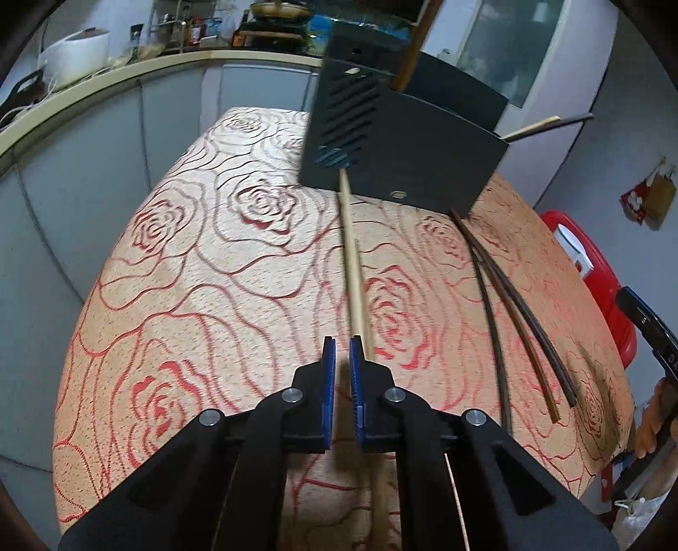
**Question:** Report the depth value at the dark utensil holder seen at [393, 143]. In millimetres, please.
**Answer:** Somewhere near 213 millimetres.

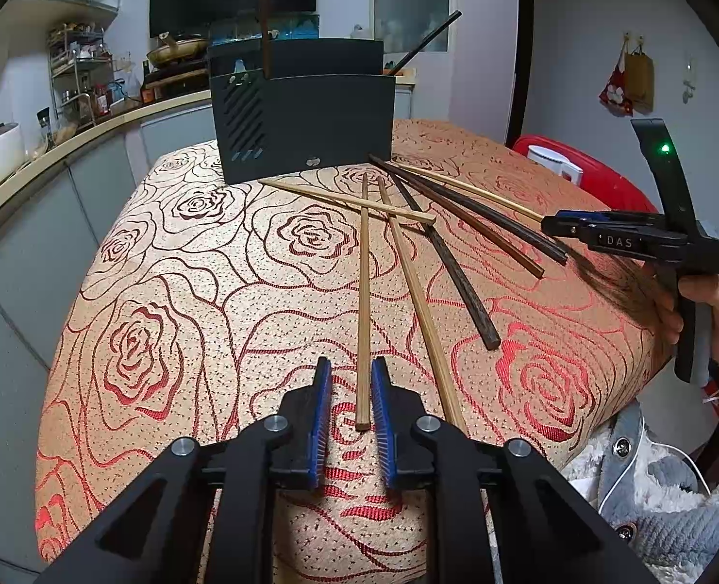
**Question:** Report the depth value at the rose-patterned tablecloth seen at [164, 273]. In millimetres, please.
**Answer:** Somewhere near 181 millimetres.

